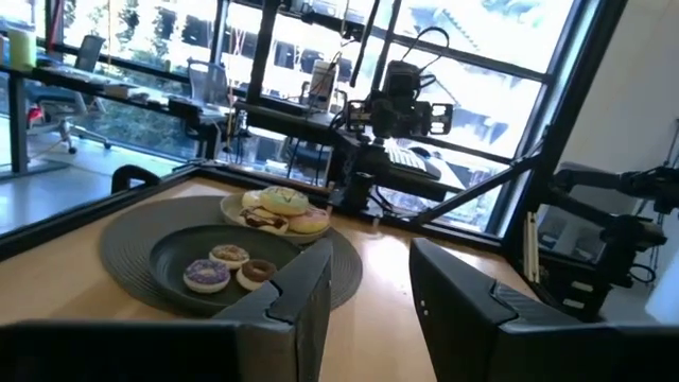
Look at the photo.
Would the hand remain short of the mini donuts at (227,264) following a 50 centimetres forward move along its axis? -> No.
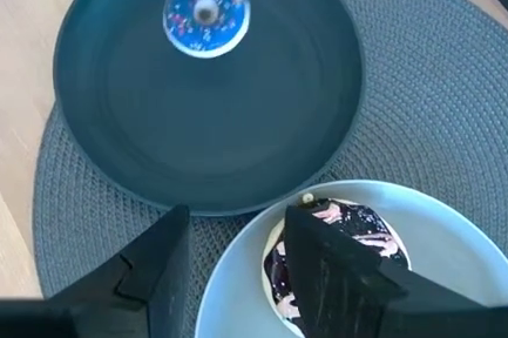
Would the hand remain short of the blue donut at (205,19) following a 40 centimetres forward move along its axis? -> No.
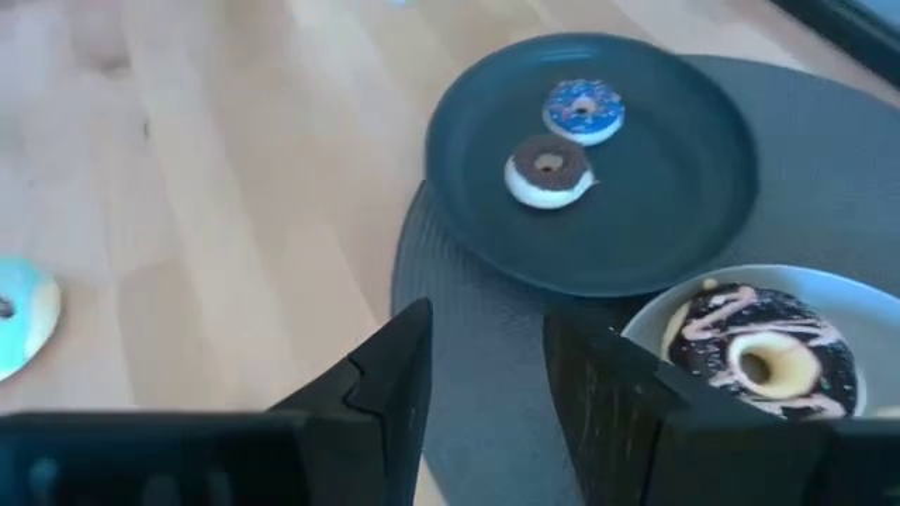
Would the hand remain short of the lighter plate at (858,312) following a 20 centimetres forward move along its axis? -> No.
